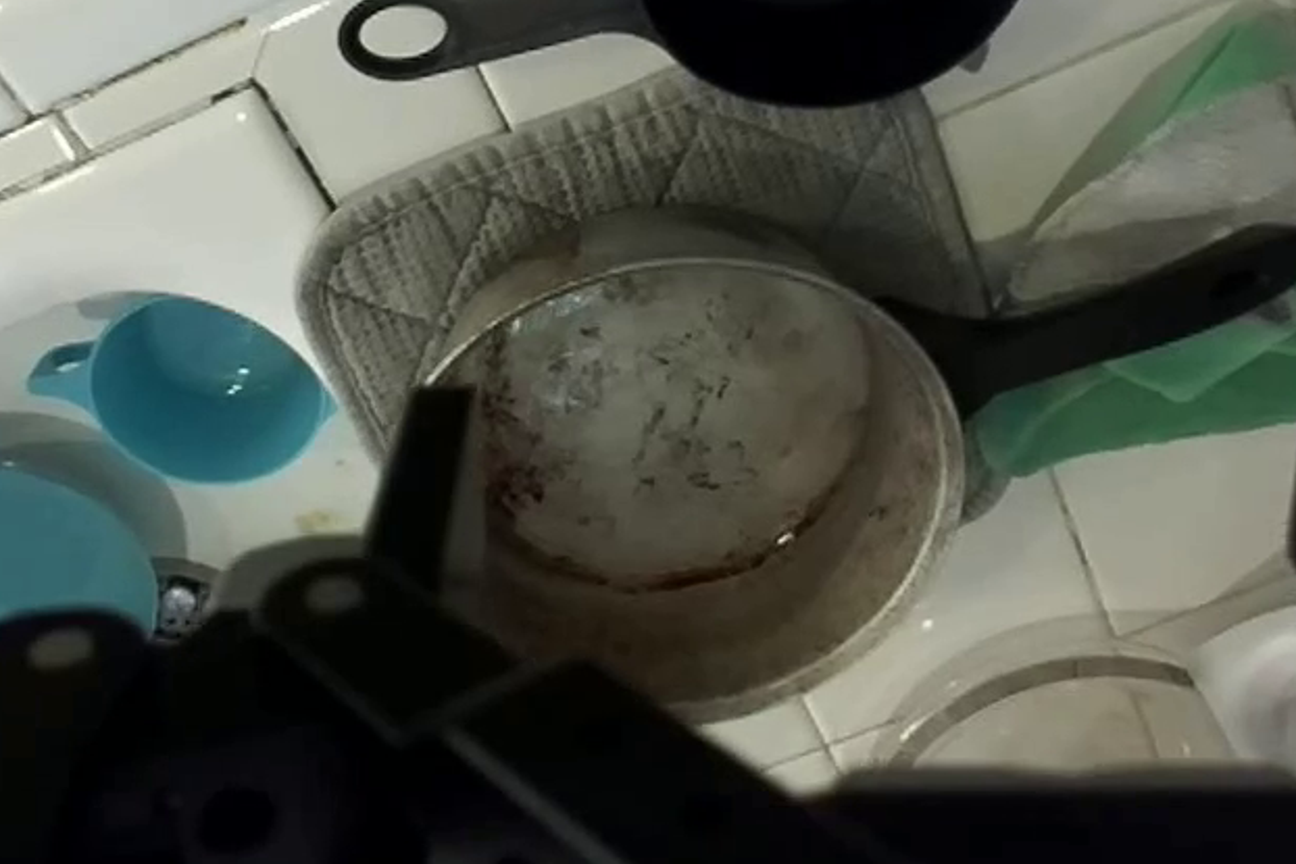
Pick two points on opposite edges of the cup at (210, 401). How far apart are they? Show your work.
Real size ~ 9.4 cm
Endpoints: (104, 329), (292, 457)
Size in pixels = sqrt((292 - 104)**2 + (457 - 329)**2) = 227 px
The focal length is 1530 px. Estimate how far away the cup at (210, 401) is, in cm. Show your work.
Distance from the camera = focal length * real size / size in pixels = 1530 * 9.4 / 227 = 63.4 cm
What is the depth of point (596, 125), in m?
0.436
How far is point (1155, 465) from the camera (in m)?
0.524
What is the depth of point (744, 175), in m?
0.445
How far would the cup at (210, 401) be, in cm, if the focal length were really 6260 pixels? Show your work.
Distance from the camera = focal length * real size / size in pixels = 6260 * 9.4 / 227 = 259.2 cm
